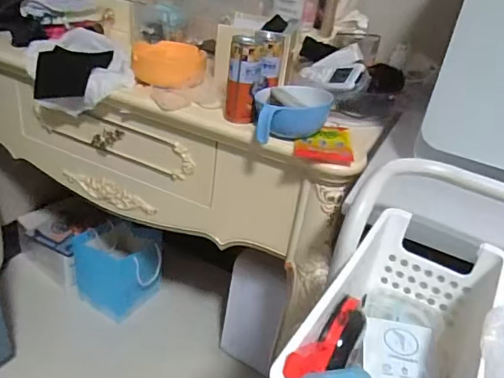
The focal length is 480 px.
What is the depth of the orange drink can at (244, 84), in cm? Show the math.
Opposite edges: (248, 35), (238, 124)
Actual span ≈ 14.5 cm
Apparent span = sqrt((248 - 238)^2 + (124 - 35)^2) = 90 px
Distance = focal length * actual span / apparent span = 480 * 14.5 / 90 = 77.3 cm
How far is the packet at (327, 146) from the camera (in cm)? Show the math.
Opposite edges: (294, 142), (352, 150)
Actual span ≈ 9.5 cm
Apparent span = sqrt((352 - 294)^2 + (150 - 142)^2) = 59 px
Distance = focal length * actual span / apparent span = 480 * 9.5 / 59 = 77.3 cm
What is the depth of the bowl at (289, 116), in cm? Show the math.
Opposite edges: (255, 111), (334, 99)
Actual span ≈ 12.5 cm
Apparent span = sqrt((334 - 255)^2 + (111 - 99)^2) = 80 px
Distance = focal length * actual span / apparent span = 480 * 12.5 / 80 = 75.0 cm
